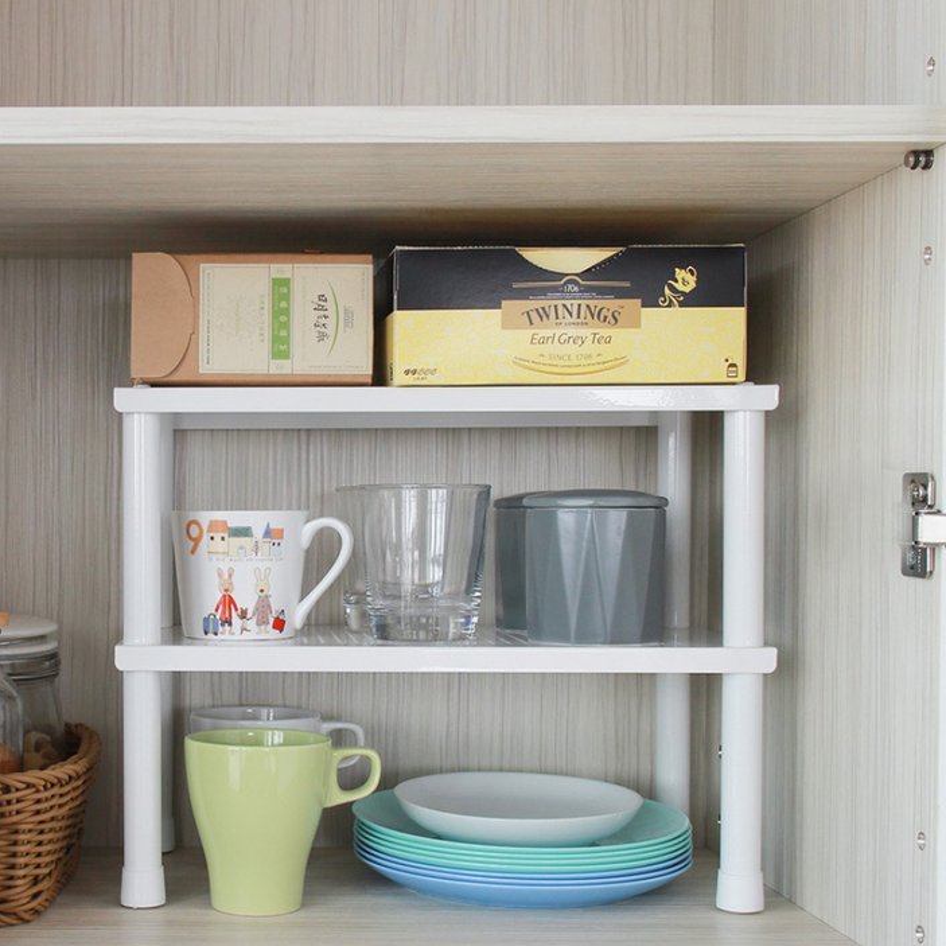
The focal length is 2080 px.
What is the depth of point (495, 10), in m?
1.36
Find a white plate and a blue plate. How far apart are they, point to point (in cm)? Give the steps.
White plate: at (517, 808), depth ≈ 130.4 cm
Blue plate: at (521, 892), depth ≈ 117.5 cm
Difference in the image plane ≈ 3.2 cm
Depth difference = 130.4 − 117.5 = 12.9 cm
Distance = √(difference in the image plane² + depth difference²) = √(3.2² + 12.9²) = 13.3 cm
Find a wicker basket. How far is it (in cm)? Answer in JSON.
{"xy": [15, 836], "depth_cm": 114.9}
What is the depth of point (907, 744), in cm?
107.1
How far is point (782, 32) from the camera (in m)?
1.25
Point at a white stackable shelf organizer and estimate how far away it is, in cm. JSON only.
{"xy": [491, 653], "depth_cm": 116.1}
